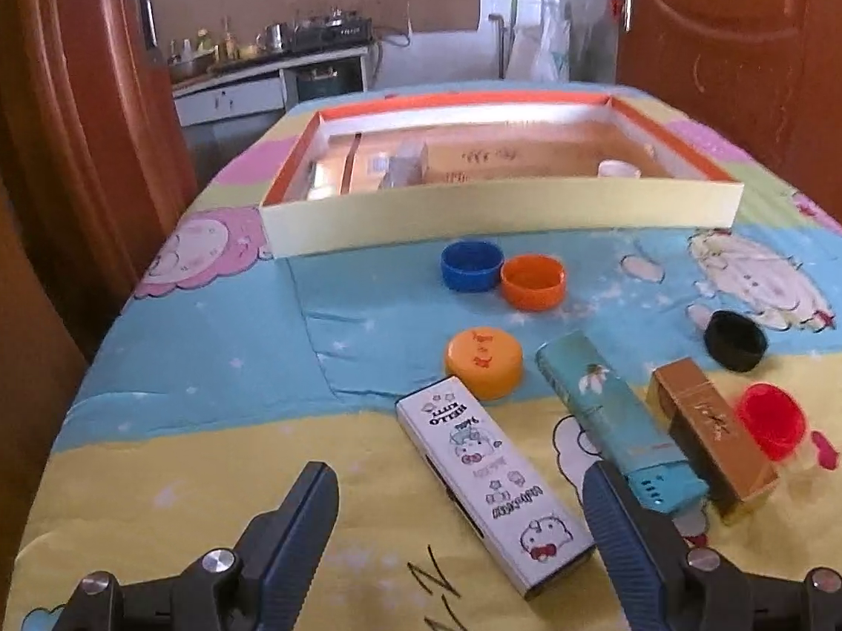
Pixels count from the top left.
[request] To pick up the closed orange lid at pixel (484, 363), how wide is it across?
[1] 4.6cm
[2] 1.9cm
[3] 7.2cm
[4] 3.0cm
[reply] [4] 3.0cm
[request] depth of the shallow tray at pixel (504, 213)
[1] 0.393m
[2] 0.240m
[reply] [2] 0.240m
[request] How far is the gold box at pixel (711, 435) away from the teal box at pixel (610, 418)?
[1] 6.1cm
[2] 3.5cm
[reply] [2] 3.5cm
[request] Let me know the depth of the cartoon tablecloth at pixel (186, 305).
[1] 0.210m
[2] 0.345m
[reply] [1] 0.210m
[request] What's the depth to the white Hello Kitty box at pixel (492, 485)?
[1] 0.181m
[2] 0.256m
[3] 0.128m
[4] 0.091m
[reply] [3] 0.128m
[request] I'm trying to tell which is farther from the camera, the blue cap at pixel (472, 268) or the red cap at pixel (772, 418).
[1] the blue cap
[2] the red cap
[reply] [1] the blue cap
